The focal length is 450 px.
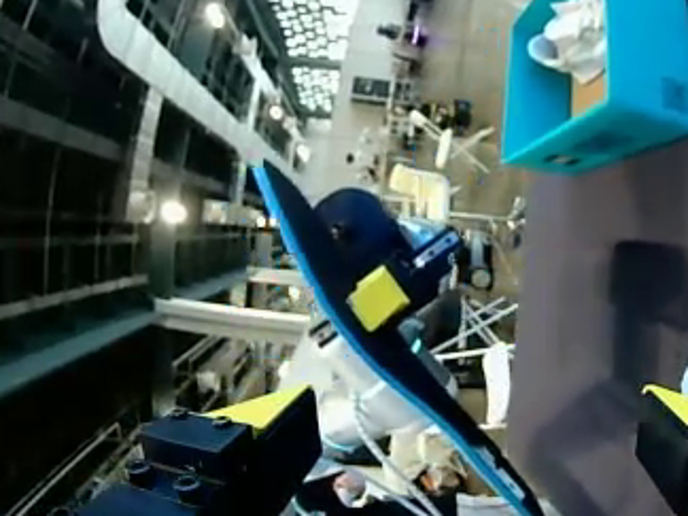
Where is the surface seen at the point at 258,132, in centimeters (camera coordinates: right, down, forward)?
(-163.8, -218.8, 781.2)

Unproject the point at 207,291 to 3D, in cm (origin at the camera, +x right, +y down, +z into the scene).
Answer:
(-246.5, 60.5, 769.9)

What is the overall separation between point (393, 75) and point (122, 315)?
5655mm

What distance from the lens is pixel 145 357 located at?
6.792 meters

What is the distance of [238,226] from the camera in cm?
805.5

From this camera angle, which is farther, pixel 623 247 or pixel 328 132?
pixel 328 132

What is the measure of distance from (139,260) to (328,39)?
4.827 meters

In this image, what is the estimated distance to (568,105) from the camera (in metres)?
0.746

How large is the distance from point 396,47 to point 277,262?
4135 millimetres

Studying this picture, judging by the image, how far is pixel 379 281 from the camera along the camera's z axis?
25.6 centimetres

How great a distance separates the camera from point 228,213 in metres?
7.917

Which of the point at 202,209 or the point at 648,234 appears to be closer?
the point at 648,234

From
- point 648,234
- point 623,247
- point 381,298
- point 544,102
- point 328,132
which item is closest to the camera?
point 381,298

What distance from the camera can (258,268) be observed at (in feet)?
26.248

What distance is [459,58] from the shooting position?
16.798 feet

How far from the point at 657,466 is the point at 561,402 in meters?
0.748

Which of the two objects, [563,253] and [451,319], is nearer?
[563,253]

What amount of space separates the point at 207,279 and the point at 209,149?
2.272 m

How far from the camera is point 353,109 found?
7.058 meters

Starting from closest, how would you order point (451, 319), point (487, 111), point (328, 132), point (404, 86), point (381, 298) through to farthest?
point (381, 298), point (451, 319), point (487, 111), point (404, 86), point (328, 132)

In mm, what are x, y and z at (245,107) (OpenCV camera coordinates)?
(-1917, -2643, 7736)

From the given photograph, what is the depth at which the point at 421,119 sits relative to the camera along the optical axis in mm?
4215

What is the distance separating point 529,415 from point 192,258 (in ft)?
25.420
